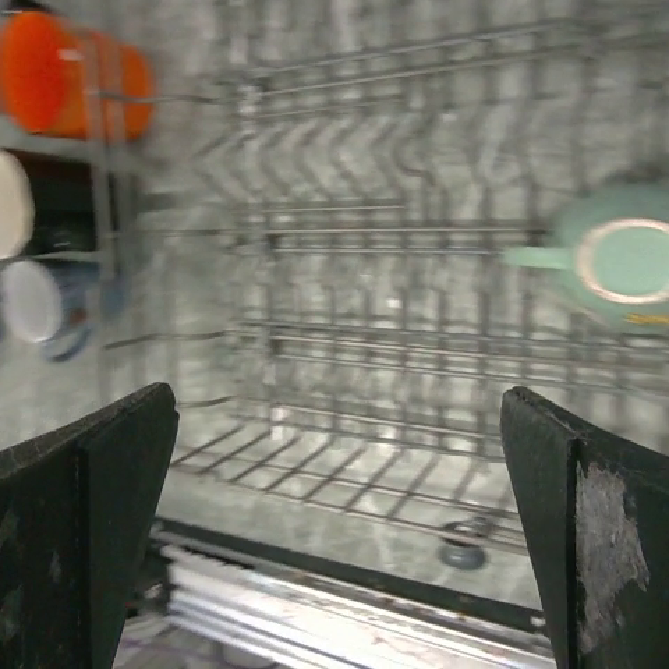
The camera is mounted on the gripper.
1. Which would a tape measure from the camera show a bigger reading for, the orange mug near <43, 77> or the mint-green mug near <637, 257>?
The orange mug
2. To crop this photo so the mint-green mug near <637, 257> is cut out but the orange mug near <43, 77> stays in, which side should be trimmed: right or left?
Right
3. Is it false that the mint-green mug near <637, 257> sits right of the photo's centre?
No
4. Scanning the photo bottom row first and moving up, which gets encountered earlier, the mint-green mug near <637, 257> or the orange mug near <43, 77>?
The mint-green mug
